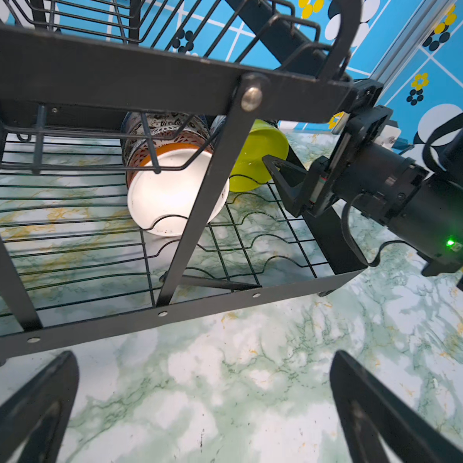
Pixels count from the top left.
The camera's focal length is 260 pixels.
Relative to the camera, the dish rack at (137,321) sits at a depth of 0.225 m.
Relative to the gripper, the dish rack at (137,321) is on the left.
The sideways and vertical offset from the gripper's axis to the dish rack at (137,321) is 0.053 m left and 0.088 m down.
